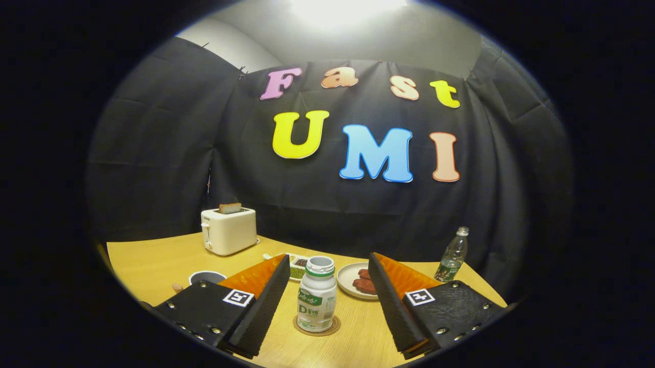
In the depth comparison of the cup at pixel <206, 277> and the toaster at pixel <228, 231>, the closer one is the cup.
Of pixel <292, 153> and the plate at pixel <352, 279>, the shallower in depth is the plate at pixel <352, 279>.
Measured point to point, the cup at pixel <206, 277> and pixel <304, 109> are 1035 mm apart.
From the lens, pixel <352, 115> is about 834 mm away.
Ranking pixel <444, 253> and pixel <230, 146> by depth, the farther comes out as pixel <230, 146>.
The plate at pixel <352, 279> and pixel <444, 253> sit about 277 mm from each other.
